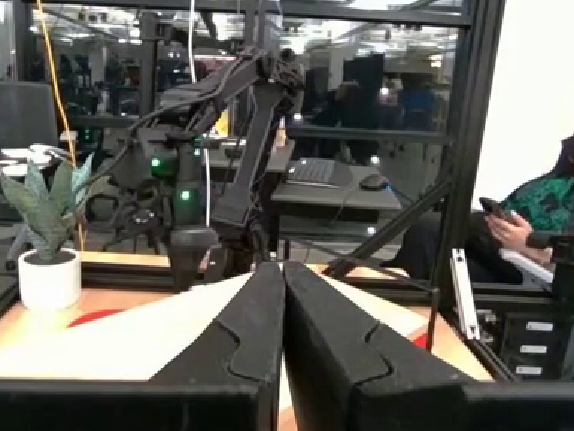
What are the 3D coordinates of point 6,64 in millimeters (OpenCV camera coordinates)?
(-2110, -1133, 3378)

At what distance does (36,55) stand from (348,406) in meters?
3.876

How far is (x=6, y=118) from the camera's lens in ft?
10.333

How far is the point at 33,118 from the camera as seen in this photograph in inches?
125.86

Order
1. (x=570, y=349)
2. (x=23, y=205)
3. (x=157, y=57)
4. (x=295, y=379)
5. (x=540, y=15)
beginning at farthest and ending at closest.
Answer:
1. (x=540, y=15)
2. (x=157, y=57)
3. (x=570, y=349)
4. (x=23, y=205)
5. (x=295, y=379)

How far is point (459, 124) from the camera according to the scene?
2.775ft

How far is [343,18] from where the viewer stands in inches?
136.46

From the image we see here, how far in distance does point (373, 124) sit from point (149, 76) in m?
2.445

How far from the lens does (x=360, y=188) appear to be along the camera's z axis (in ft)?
5.168

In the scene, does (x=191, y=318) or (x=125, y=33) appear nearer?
(x=191, y=318)

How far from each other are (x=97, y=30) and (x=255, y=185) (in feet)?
10.413

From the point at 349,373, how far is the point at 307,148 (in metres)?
3.550

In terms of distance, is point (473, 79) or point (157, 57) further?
point (157, 57)

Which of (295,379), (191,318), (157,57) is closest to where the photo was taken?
(295,379)

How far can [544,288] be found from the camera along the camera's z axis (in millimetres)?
995

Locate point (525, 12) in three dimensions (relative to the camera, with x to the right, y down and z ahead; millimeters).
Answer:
(1128, -969, 2375)

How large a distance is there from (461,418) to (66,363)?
0.413 meters

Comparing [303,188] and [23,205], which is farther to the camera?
[303,188]

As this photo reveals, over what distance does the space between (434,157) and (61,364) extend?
11.929 ft

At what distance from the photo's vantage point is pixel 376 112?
3.636 meters

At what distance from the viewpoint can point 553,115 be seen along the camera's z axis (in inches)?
95.39

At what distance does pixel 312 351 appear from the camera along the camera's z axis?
0.253ft

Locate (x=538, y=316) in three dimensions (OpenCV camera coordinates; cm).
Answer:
(45.2, 18.3, 92.4)
